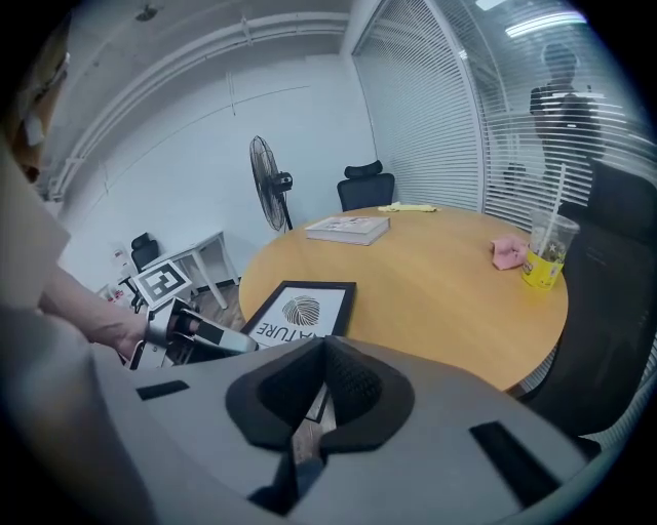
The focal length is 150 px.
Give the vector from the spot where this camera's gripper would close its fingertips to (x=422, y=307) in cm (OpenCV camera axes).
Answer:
(14.6, 1.8, 9.5)

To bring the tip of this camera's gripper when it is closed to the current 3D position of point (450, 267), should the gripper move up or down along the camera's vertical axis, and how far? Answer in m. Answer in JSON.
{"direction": "up", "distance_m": 0.037}

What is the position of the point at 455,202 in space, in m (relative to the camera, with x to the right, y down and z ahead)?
(0.740, -0.328, 0.722)

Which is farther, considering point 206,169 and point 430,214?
point 206,169

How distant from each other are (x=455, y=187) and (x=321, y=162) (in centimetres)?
127.8

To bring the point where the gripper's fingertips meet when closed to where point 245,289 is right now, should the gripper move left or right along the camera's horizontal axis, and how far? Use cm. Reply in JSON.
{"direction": "left", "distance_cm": 18.6}

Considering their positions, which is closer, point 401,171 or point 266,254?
point 266,254

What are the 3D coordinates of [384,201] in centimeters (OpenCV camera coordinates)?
(49.0, -49.6, 125.0)

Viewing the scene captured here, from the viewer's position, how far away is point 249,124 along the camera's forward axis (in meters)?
1.264

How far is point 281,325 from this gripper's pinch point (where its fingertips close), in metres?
0.132

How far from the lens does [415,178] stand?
38.88 inches

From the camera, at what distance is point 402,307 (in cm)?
21.1

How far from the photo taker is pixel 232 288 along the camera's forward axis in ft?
6.093

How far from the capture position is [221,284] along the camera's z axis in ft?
6.319

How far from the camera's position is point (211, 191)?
1478 millimetres

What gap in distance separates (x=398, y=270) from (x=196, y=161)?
2267 mm

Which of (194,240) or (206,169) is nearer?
(206,169)

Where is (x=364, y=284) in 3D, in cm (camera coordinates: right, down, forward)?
(6.9, 4.7, 27.8)

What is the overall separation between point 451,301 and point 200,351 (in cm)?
34.9

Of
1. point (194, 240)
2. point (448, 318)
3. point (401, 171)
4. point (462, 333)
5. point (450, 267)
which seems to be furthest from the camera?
point (194, 240)

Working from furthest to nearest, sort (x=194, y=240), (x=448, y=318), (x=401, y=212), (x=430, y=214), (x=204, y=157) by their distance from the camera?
1. (x=194, y=240)
2. (x=204, y=157)
3. (x=401, y=212)
4. (x=430, y=214)
5. (x=448, y=318)

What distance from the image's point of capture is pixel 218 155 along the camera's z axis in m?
1.335

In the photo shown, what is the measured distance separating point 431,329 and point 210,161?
7.310 ft

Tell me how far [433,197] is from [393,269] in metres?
0.916

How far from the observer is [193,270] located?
1758 millimetres

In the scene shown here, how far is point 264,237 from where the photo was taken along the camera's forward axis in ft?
5.869

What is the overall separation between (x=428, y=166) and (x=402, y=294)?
1040 mm
